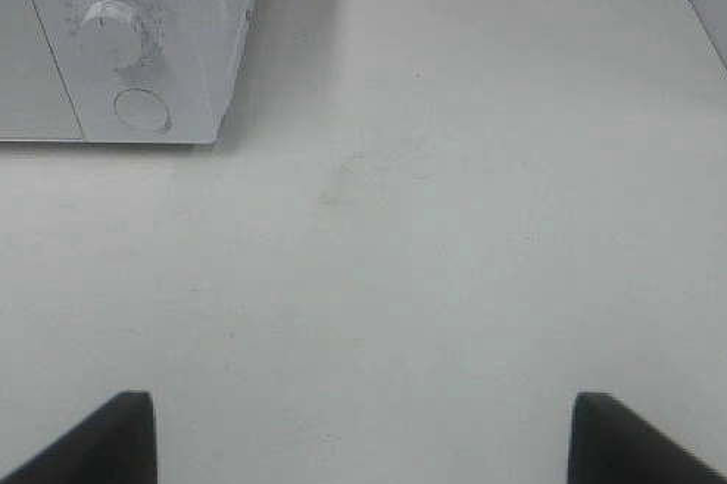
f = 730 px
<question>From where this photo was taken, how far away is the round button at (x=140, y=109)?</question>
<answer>~49.7cm</answer>
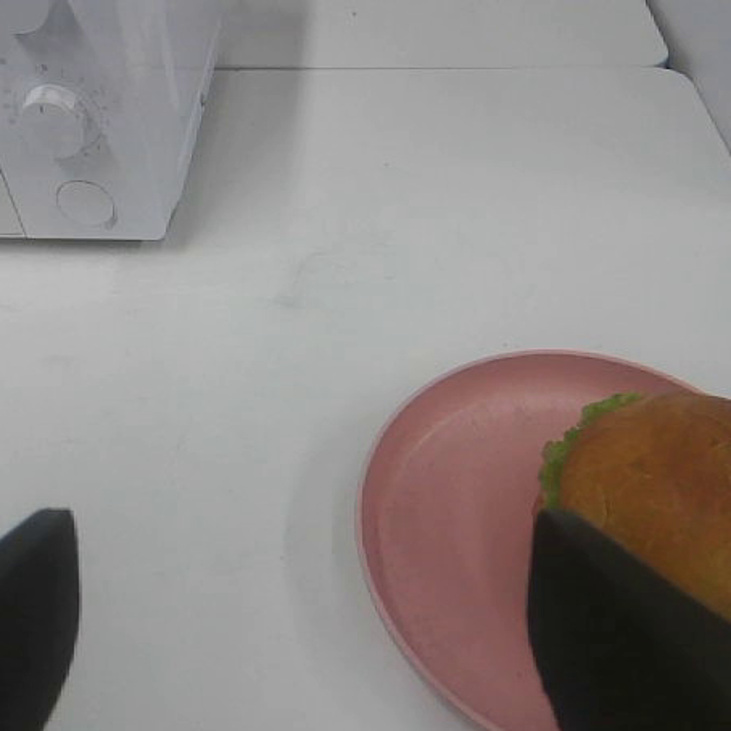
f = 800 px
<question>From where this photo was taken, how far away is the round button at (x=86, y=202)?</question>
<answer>~50.3cm</answer>
